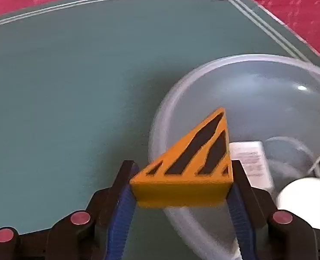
Give me the depth of the white round lid at (312, 205). (in millimeters)
Approximately 162 millimetres
Depth to point (104, 256), please. (in millimeters)
Approximately 70 millimetres
From this vantage point, how far off is point (158, 195), in millimeters?
Approximately 106 millimetres
Tell me how far it is between point (104, 256) and the white round lid at (312, 205). (in millimeters)
Approximately 154 millimetres
Of the two, point (96, 231) and point (169, 101), which is closest to the camera?
Point (96, 231)
how far apart point (96, 231) and point (158, 195)
(in millimeters)
Approximately 36 millimetres
What's the distance from my viewpoint to point (68, 156), in millimeters?
Approximately 218 millimetres
Can you tell how far point (13, 70) is from the camera, in millimeters?
Approximately 290 millimetres
